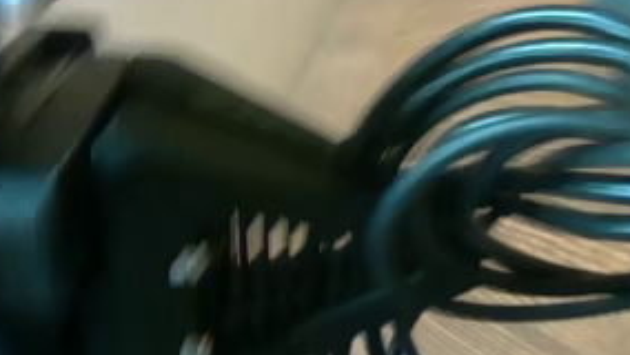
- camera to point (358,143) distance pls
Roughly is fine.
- 0.15 m from the camera.
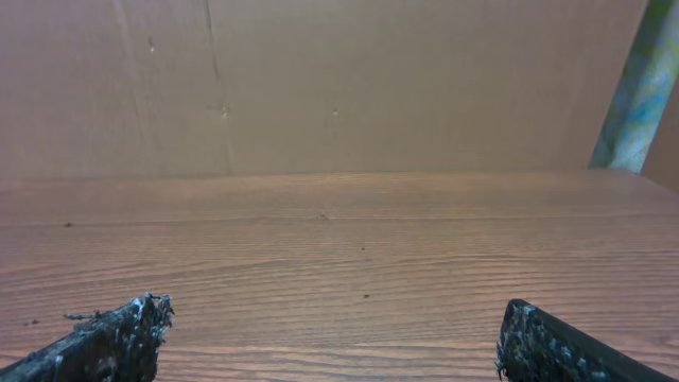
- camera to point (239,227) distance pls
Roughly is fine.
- 0.47 m from the camera.
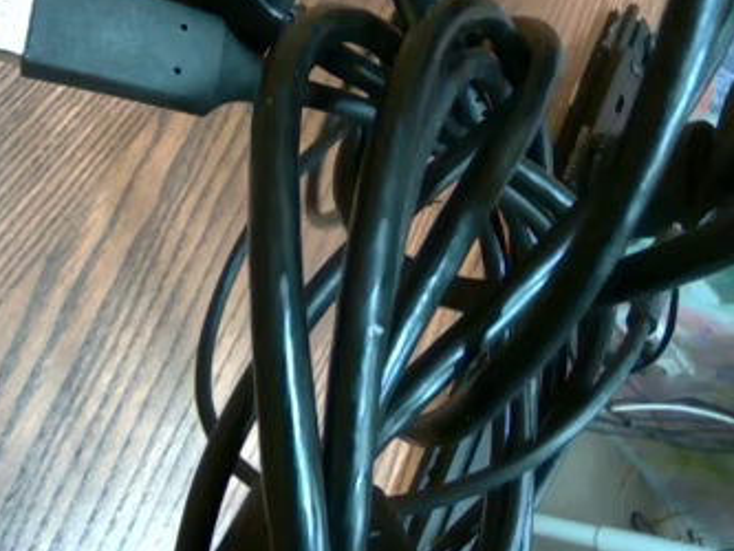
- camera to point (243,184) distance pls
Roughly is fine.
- 0.29 m from the camera.
